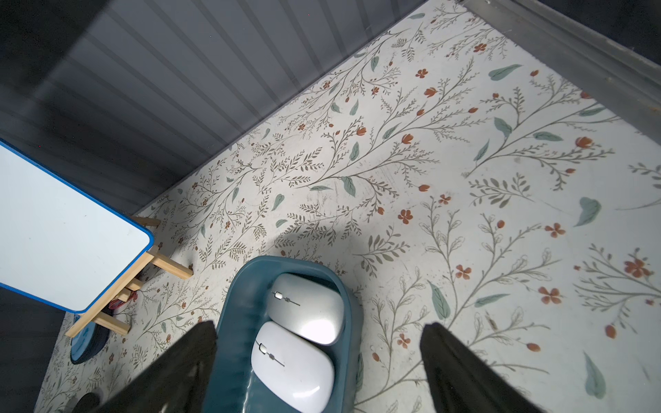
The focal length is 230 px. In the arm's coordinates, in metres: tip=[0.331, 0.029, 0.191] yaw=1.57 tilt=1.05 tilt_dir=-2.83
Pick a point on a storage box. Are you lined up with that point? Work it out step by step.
Storage box: pixel (235, 297)
Where the gripper would land if lowered straight down: (407, 339)
Error right in the image ≈ -0.191 m
Error up in the image ≈ 0.043 m
Image right, in the arm's axes = (cos(yaw), sin(yaw)) = (cos(1.57), sin(1.57)) = (0.001, 1.000)
Image up, in the arm's axes = (-sin(yaw), cos(yaw)) = (-1.000, 0.001)
Move = error right · image right + error up · image up = -0.191 · (0.001, 1.000) + 0.043 · (-1.000, 0.001) = (-0.043, -0.191) m
Target = tip + move = (0.331, 0.029) + (-0.043, -0.191) = (0.288, -0.162) m
Length of the move = √((-0.043)² + (-0.191)²) = 0.196 m
Lined up (within 0.02 m)? 0.196 ≥ 0.02, so no
